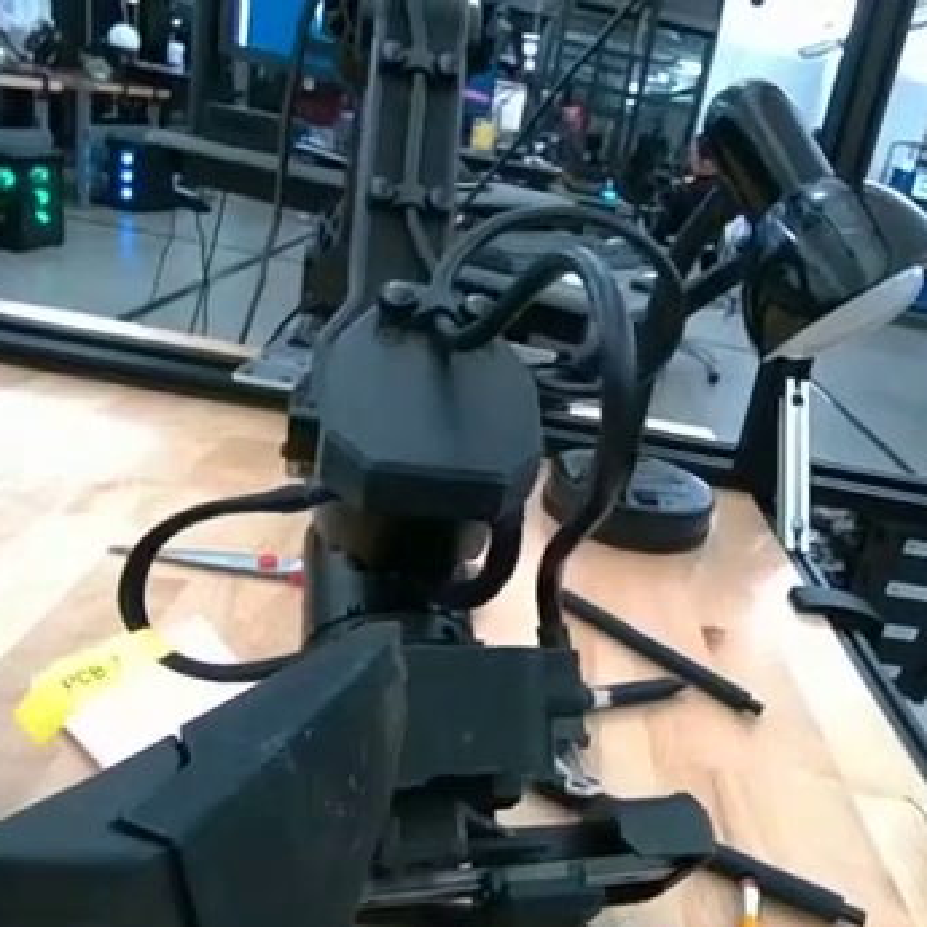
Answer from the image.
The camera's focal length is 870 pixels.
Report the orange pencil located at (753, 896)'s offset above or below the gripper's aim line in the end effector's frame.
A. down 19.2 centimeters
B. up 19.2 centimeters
A
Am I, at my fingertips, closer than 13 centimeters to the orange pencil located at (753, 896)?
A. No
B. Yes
A
